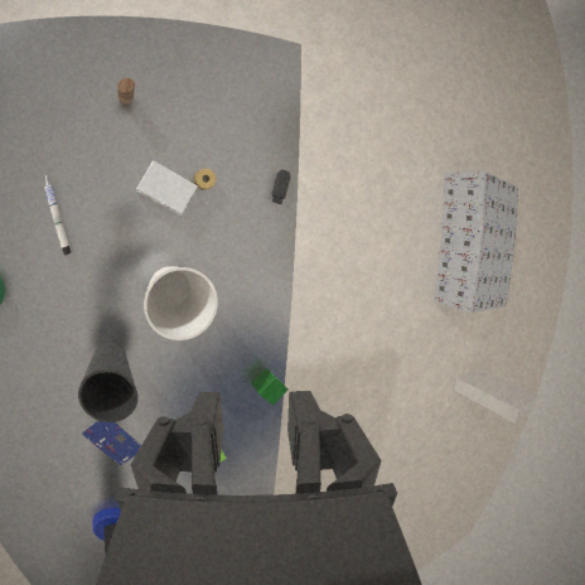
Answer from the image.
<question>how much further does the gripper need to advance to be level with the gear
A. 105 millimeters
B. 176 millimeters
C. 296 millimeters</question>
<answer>C</answer>
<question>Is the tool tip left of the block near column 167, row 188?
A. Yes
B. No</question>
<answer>B</answer>
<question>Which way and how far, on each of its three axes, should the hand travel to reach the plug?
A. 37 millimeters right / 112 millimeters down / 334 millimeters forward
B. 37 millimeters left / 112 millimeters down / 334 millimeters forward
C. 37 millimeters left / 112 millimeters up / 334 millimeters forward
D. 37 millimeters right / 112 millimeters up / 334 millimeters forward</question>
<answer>D</answer>
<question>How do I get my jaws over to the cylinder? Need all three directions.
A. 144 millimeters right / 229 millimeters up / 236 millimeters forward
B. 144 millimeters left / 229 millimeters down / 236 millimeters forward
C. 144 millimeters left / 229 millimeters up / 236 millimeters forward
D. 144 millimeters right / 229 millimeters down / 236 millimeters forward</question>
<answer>C</answer>
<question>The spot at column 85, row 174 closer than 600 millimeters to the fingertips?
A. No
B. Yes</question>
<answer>B</answer>
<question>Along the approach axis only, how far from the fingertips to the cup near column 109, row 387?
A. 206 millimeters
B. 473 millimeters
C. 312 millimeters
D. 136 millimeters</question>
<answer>A</answer>
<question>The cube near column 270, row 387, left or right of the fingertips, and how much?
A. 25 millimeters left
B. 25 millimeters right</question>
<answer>B</answer>
